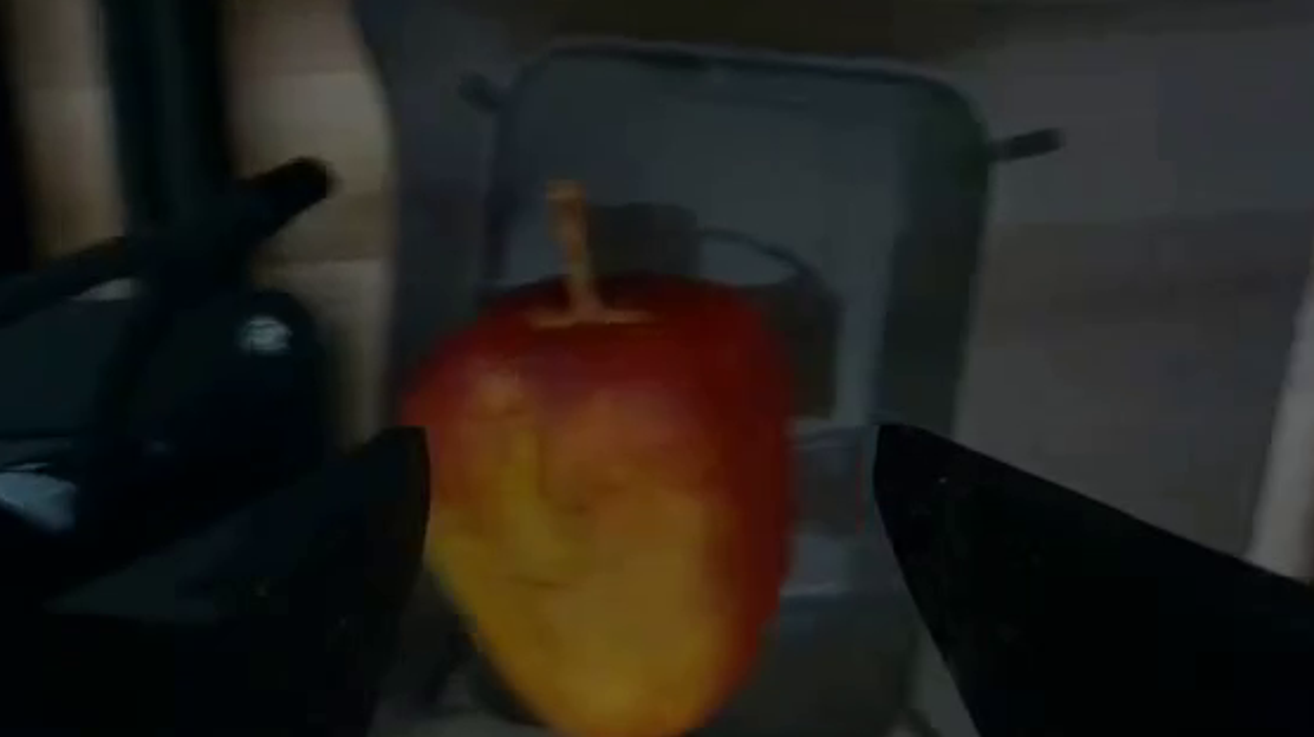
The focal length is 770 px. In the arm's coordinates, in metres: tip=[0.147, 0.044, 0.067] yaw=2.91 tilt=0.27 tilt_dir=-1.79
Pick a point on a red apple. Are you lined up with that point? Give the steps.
Red apple: at (603, 485)
Where the gripper would land: (657, 433)
Gap right in the picture: about -0.009 m
Gap up in the picture: about -0.008 m
Picture right, in the arm's axes = (cos(yaw), sin(yaw)) = (cos(2.91), sin(2.91)) = (-0.973, 0.230)
Picture up, in the arm's axes = (-sin(yaw), cos(yaw)) = (-0.230, -0.973)
Move = gap right * picture right + gap up * picture up = -0.009 * (-0.973, 0.230) + (-0.008) * (-0.230, -0.973) = (0.011, 0.006) m
New position = tip + move = (0.147, 0.044) + (0.011, 0.006) = (0.158, 0.050) m
Length of the move = sqrt(0.011^2 + 0.006^2) = 0.013 m
Lined up (within 0.02 m)? 0.013 < 0.02, so yes
